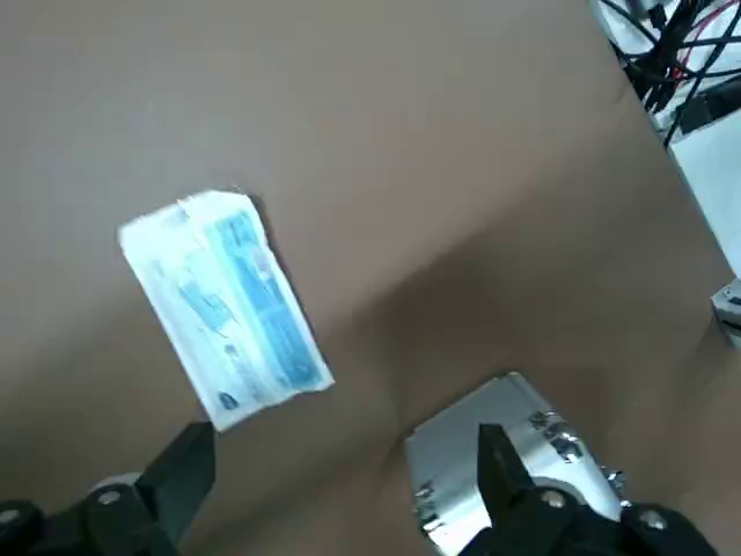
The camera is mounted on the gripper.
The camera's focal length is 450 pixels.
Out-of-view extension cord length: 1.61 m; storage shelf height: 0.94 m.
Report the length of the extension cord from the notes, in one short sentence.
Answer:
The extension cord is 1.61 m long.
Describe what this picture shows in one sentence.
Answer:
A white and blue packet lies on a plain brown surface, with a shiny metal object and black gripper fingers at the bottom and dark cables in the top right corner.
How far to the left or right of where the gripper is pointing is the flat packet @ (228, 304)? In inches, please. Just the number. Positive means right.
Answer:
-5.9
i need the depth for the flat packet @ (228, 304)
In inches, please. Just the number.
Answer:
18.7
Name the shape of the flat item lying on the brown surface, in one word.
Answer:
Rectangular
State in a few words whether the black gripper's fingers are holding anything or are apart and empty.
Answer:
Apart and empty
